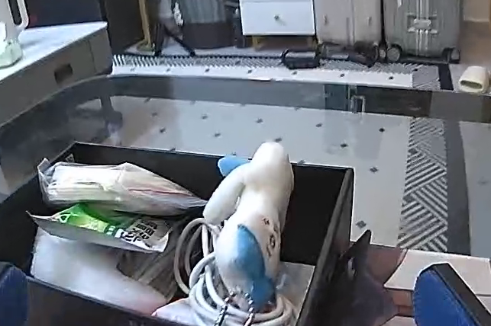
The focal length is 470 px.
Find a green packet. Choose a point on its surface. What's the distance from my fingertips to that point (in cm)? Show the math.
Where the fingertips would meet: pixel (226, 269), depth ~ 12.9 cm
Green packet: pixel (91, 225), depth ~ 22.0 cm
Ahead = object depth - fingertip depth = 22.0 - 12.9 = 9.1 cm
Right of the fingertips ~ -6.5 cm
Down from the fingertips ~ 0.5 cm
Distance = sqrt(ahead**2 + right**2 + down**2) = sqrt(9.1**2 + (-6.5)**2 + 0.5**2) = 11.2 cm
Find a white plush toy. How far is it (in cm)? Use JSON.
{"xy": [252, 197], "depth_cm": 19.5}
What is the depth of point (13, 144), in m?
0.508
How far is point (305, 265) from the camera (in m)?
0.257
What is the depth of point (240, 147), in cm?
45.0
